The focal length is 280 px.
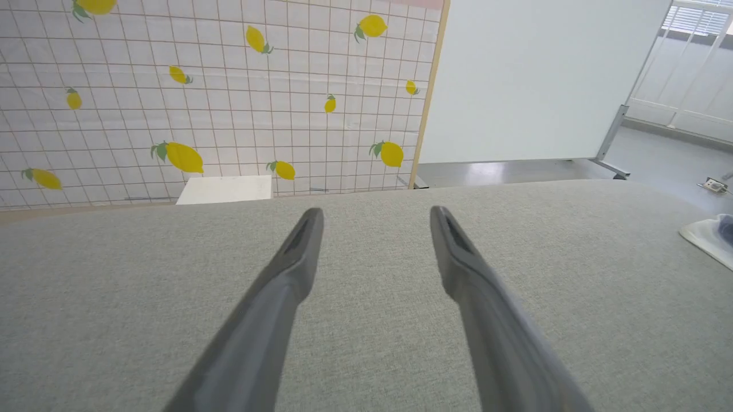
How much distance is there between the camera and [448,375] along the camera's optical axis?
17.7cm

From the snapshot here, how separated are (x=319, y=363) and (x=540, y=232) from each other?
289 mm

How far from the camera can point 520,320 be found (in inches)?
2.55

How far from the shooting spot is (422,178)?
1.241 m

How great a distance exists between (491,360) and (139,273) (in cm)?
27.4

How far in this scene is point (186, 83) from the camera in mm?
662

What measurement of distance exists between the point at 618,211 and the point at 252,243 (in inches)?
19.72

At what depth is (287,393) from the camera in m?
0.160

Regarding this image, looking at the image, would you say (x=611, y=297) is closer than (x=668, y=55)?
Yes

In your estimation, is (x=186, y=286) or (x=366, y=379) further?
(x=186, y=286)

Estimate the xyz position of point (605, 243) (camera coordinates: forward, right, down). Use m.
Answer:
(0.318, 0.283, 0.057)

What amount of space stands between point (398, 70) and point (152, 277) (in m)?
0.747

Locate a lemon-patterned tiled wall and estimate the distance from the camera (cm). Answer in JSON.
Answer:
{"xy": [172, 86], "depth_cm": 65.6}

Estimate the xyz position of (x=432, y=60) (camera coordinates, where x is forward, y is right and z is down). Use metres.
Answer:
(0.790, 0.194, -0.383)

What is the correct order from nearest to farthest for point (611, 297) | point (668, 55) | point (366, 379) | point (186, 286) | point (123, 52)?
point (366, 379) < point (186, 286) < point (611, 297) < point (123, 52) < point (668, 55)

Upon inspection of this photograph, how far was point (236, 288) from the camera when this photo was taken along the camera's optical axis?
8.74 inches

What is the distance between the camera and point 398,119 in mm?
856

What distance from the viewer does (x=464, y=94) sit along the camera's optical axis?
1.064 m
